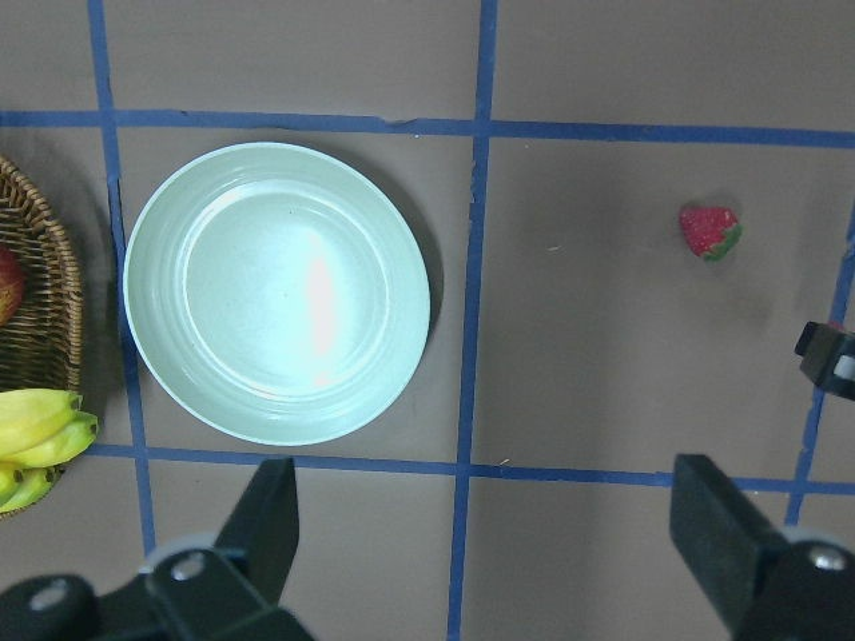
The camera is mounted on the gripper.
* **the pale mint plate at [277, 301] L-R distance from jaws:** 12.4 centimetres to the left
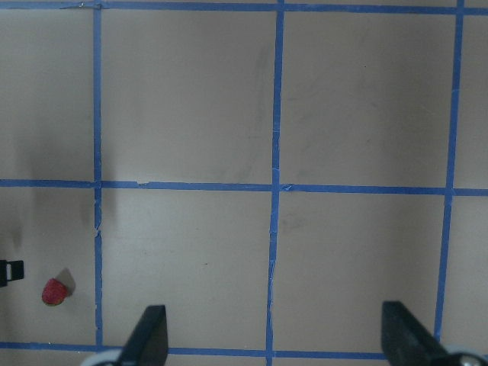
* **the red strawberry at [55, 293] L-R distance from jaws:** 26.8 centimetres to the left
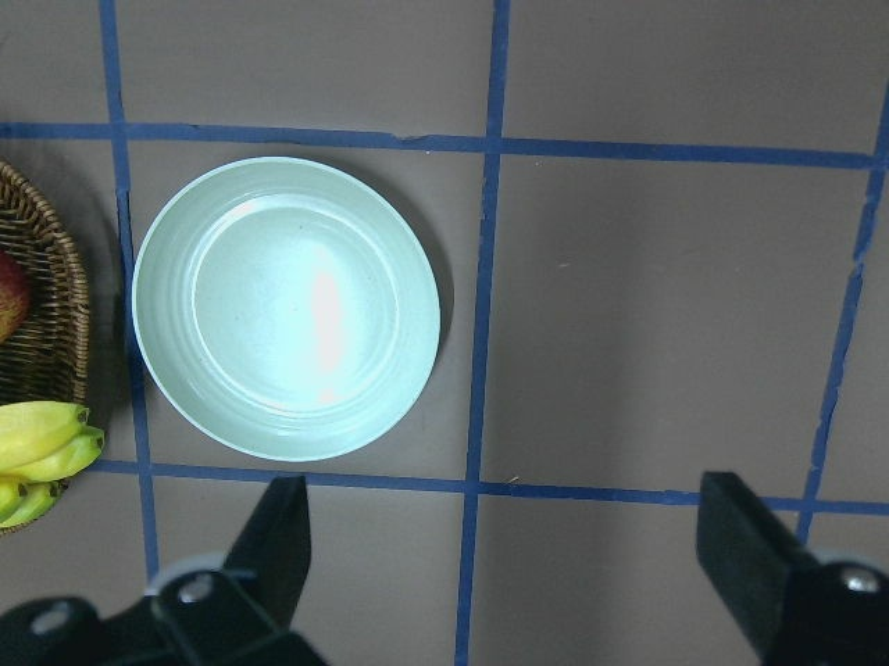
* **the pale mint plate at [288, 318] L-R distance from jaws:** 12.8 centimetres to the left
